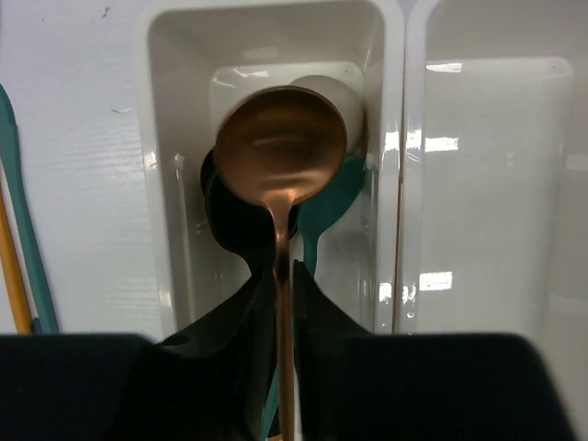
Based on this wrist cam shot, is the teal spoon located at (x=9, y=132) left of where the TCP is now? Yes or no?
Yes
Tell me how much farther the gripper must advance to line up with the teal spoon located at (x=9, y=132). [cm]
9.1cm
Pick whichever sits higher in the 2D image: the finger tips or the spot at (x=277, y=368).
The finger tips
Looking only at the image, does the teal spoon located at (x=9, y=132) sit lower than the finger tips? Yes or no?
No
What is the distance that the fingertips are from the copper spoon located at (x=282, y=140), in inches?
2.1in
